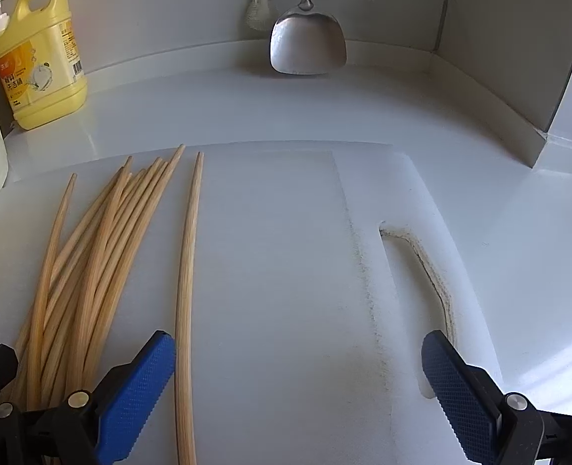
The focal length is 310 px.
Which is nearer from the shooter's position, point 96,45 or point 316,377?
point 316,377

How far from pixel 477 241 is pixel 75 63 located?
0.51 metres

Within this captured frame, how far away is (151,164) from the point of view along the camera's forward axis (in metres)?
0.21

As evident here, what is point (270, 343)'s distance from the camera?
123mm

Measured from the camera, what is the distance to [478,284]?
0.15 meters

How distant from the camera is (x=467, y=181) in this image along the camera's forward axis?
21.7cm

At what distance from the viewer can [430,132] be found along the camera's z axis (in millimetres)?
268

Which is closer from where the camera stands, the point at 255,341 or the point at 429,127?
the point at 255,341

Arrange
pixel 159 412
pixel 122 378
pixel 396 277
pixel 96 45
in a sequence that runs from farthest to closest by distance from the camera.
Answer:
pixel 96 45
pixel 396 277
pixel 159 412
pixel 122 378

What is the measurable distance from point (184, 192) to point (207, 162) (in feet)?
0.11

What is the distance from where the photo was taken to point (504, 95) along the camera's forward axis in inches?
10.81

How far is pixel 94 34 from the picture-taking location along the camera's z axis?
329mm

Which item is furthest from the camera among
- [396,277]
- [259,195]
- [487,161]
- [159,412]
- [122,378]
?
[487,161]

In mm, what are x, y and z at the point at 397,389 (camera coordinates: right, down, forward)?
(46, 64, 108)

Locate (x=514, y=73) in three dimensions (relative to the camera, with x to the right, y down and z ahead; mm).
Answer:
(262, -195, 248)

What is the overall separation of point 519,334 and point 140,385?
181mm

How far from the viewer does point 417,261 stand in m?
0.15

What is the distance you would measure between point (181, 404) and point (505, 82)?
0.43 metres

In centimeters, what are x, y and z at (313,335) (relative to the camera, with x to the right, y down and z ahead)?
(1.2, 4.3, 12.5)

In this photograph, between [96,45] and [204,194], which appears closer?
[204,194]

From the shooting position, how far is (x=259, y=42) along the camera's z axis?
380mm

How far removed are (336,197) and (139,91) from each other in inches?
13.45

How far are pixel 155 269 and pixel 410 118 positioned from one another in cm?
27.7
